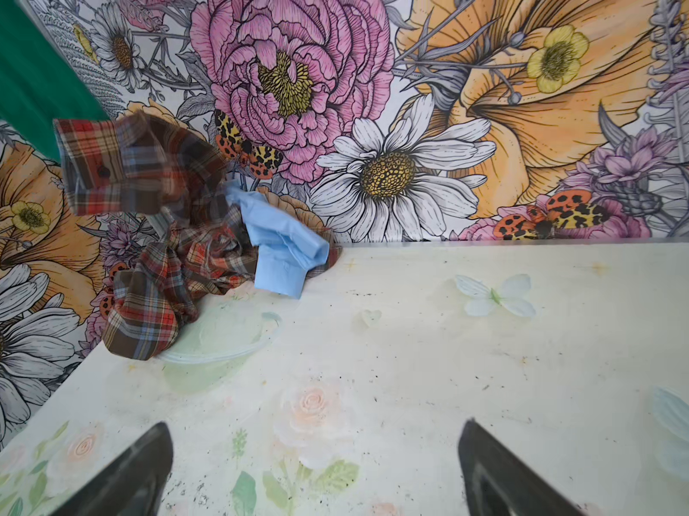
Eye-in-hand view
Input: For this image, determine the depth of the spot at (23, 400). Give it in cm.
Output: It's 49.7 centimetres away.
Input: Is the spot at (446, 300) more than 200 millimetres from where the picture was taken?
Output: yes
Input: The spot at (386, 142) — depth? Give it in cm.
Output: The camera is 51.5 centimetres from the spot at (386, 142).
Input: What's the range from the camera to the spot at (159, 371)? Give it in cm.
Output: The camera is 48.7 centimetres from the spot at (159, 371).
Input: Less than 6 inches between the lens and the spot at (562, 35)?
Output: no
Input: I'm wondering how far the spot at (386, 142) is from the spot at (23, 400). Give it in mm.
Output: I'd say 839 millimetres.
